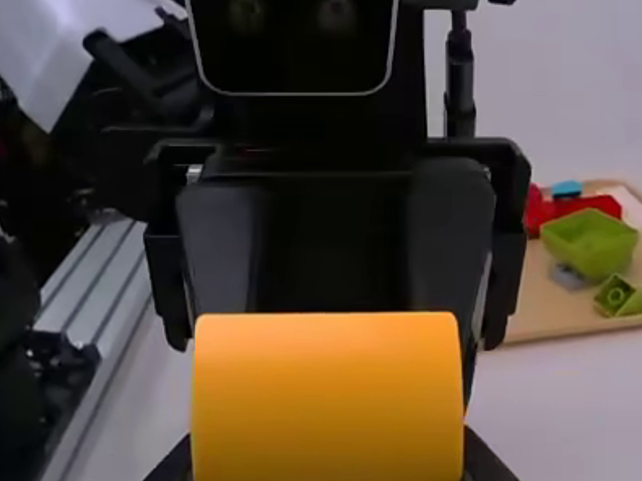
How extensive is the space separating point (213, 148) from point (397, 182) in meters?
0.052

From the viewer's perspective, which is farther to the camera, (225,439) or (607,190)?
(607,190)

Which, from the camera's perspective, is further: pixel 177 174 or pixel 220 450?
pixel 177 174

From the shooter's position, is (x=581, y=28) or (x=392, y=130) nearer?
(x=392, y=130)

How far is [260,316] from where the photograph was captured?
3.10 inches

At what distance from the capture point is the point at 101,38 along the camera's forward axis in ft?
0.808

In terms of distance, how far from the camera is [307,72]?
0.139 metres

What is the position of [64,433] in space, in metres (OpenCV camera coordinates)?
(-0.190, 0.142, 0.474)

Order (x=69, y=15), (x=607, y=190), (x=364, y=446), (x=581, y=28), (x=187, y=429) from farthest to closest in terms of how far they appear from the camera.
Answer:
(x=581, y=28) > (x=607, y=190) > (x=187, y=429) > (x=69, y=15) > (x=364, y=446)

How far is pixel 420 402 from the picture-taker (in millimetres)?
74

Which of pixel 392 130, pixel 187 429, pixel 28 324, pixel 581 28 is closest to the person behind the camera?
pixel 392 130

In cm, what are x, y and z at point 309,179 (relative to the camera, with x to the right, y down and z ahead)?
(-0.3, -1.5, 15.2)

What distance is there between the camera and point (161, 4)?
28.2 cm

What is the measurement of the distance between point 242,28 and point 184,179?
0.055m

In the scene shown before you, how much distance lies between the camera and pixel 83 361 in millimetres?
535

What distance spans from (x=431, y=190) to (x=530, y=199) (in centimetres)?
56.5

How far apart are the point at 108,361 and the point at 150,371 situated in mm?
41

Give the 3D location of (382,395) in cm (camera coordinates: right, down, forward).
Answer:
(0.7, 1.8, 7.4)

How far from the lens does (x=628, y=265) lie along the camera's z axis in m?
0.570

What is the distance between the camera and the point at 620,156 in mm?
821

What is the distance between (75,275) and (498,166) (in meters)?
0.639

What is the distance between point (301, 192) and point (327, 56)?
34 mm

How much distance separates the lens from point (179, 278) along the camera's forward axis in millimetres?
181
